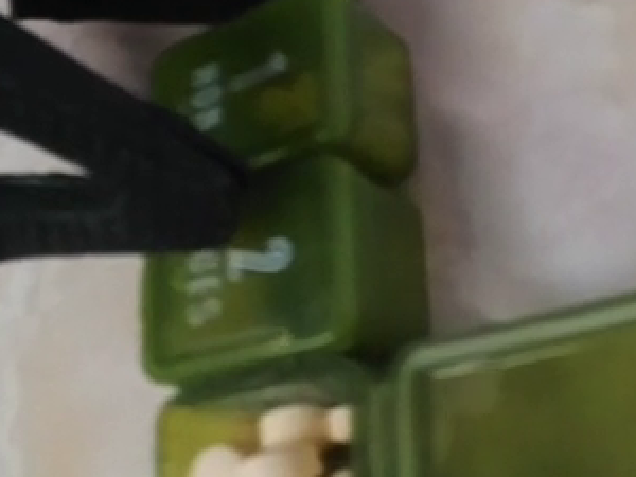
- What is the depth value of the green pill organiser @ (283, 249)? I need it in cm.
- About 15.1 centimetres
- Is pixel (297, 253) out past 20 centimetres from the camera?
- No
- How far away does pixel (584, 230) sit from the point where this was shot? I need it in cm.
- About 15.2 centimetres
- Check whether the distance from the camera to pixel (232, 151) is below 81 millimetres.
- No
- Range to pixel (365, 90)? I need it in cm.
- About 15.8 centimetres
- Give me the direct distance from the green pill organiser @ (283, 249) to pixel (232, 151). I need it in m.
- About 0.015 metres
